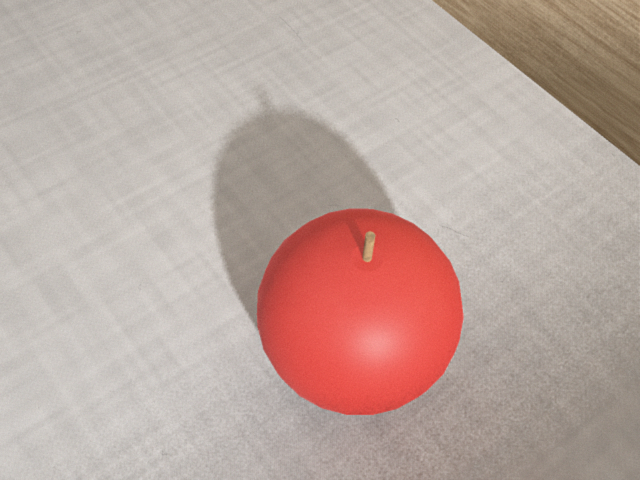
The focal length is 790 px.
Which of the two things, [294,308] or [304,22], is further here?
[304,22]

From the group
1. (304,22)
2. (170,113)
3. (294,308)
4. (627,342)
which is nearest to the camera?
(294,308)

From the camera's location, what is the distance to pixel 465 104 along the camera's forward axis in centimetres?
32.0

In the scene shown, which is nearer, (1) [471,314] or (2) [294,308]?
(2) [294,308]

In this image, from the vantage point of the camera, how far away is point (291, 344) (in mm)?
209

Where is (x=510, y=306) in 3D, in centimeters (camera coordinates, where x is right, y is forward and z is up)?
(6.4, 26.6, -2.2)

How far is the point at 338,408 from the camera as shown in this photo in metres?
0.22

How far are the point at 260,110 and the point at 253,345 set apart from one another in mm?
104

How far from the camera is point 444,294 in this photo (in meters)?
0.21

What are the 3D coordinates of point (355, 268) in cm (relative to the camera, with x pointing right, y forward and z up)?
(0.9, 20.6, -0.7)

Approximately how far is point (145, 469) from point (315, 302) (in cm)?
7.5

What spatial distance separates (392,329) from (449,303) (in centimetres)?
2.0

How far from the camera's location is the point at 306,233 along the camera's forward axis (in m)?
0.22

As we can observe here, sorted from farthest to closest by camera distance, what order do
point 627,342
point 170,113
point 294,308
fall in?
point 170,113 → point 627,342 → point 294,308

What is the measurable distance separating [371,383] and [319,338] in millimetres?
18

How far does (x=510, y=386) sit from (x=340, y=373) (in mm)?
70

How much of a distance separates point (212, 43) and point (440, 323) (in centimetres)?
18.2

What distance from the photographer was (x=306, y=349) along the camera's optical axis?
0.677 feet

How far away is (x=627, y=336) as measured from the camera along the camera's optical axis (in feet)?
0.85

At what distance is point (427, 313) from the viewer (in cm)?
20.7

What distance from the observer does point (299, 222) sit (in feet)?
0.93

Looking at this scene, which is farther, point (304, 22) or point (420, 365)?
point (304, 22)

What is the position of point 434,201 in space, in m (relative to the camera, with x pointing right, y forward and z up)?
(0.042, 0.290, 0.014)
